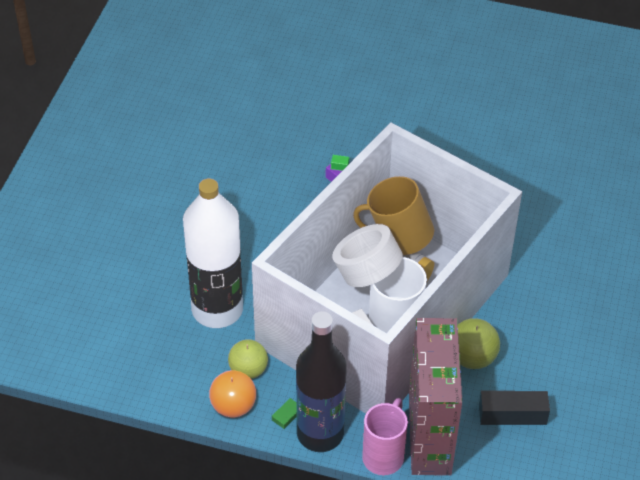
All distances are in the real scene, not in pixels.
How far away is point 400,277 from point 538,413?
330mm

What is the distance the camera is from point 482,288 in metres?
2.513

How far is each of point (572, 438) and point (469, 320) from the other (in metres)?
0.251

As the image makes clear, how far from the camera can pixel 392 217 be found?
97.45 inches

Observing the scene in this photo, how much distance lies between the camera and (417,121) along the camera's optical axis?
2841 mm

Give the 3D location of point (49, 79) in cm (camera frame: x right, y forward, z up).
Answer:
(-72.3, 400.7, 42.9)

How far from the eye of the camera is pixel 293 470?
10.650ft

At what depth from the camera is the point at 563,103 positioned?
9.431 feet

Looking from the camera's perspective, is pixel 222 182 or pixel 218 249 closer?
pixel 218 249

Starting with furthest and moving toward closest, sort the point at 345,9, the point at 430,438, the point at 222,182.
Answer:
the point at 345,9 → the point at 222,182 → the point at 430,438

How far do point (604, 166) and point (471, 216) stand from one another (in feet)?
1.210

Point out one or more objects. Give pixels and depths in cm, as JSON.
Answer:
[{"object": "block", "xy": [285, 414], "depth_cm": 240.2}]

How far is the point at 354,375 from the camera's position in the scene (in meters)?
2.364

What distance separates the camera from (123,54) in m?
2.951

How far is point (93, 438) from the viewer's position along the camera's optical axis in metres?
3.293

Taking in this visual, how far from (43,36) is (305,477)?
1.565 meters

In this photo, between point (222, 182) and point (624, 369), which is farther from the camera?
point (222, 182)

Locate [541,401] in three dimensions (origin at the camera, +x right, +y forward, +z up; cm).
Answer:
(35.3, 239.1, -25.8)
